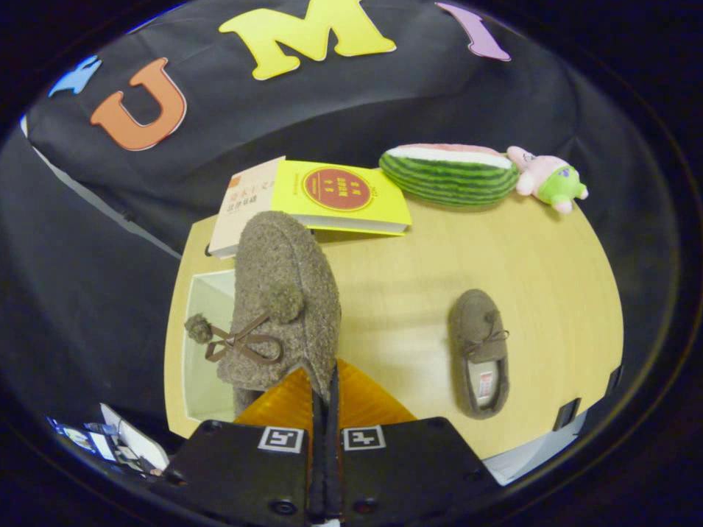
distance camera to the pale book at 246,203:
46 cm
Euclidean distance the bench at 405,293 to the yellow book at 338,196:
24 cm
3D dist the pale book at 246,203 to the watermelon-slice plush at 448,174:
42 cm
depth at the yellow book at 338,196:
43 cm
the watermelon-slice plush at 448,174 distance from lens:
38 cm
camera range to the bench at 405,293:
42 cm
